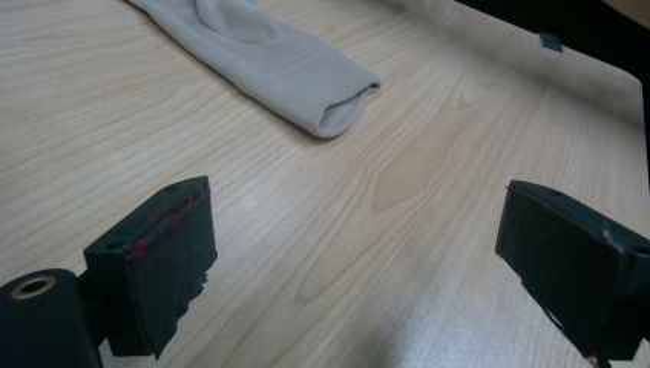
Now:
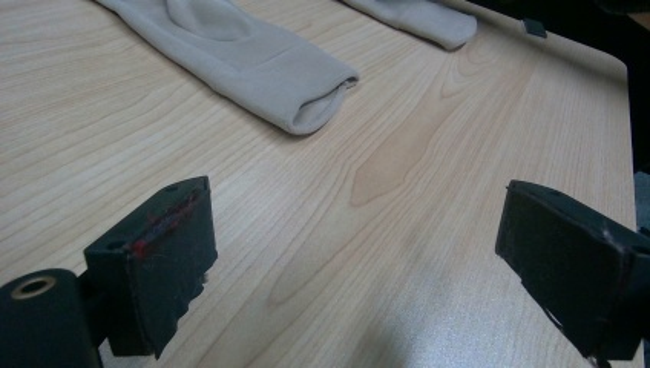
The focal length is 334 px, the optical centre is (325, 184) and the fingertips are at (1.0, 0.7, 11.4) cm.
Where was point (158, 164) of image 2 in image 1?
[188, 161]
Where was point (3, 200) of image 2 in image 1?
[42, 189]
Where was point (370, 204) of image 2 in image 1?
[392, 208]
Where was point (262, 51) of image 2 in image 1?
[288, 54]
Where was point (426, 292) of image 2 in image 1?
[449, 296]
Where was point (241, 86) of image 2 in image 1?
[268, 88]
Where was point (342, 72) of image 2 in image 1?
[365, 78]
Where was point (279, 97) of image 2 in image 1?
[305, 100]
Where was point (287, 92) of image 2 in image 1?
[312, 96]
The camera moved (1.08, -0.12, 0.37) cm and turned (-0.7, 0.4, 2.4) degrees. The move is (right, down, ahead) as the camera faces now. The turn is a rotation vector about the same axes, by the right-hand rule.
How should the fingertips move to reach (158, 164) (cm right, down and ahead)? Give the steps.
Same point in image 1: (188, 161)
Lens distortion: small
With the camera's turn undone = (188, 161) rotated by (0.7, -0.4, -2.4) degrees = (184, 163)
Disparity in x = 184 - 158 = 26 px
Pixels from centre = 184 - 325 = -141 px
Depth = (focal length · move right - pixels from centre · move ahead) / disparity = (334 · 1.08 - (-141) · 0.37) / 26 = (360.72 - (-52.17)) / 26 = 412.89 / 26 = 15.9 cm
Right of the camera = (x - centre x) · depth / focal length = (158 - 325) · 15.9 / 334 = -8.0 cm
Down from the camera = (y - centre y) · depth / focal length = (164 - 184) · 15.9 / 334 = -1.0 cm
Offset = (right, down, depth) - fingertips = (-8.0, -1.0, 15.9) - (1.0, 0.7, 11.4) = (-9.0, -1.7, 4.5) cm
Would closing now pinch that exact spot? no
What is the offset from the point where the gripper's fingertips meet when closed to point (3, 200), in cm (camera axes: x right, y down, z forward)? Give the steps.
Same point in image 1: (42, 189)
Lens distortion: small
With the camera's turn undone = (42, 189) rotated by (0.7, -0.4, -2.4) degrees = (38, 197)
Disparity in x = 38 - 3 = 35 px
Pixels from centre = 38 - 325 = -287 px
Depth = (focal length · move right - pixels from centre · move ahead) / disparity = (334 · 1.08 - (-287) · 0.37) / 35 = (360.72 - (-106.19)) / 35 = 466.91 / 35 = 13.3 cm
Right of the camera = (x - centre x) · depth / focal length = (3 - 325) · 13.3 / 334 = -12.8 cm
Down from the camera = (y - centre y) · depth / focal length = (200 - 184) · 13.3 / 334 = 0.6 cm
Offset = (right, down, depth) - fingertips = (-12.8, 0.6, 13.3) - (1.0, 0.7, 11.4) = (-13.8, -0.1, 1.9) cm
Would closing now pinch that exact spot? no
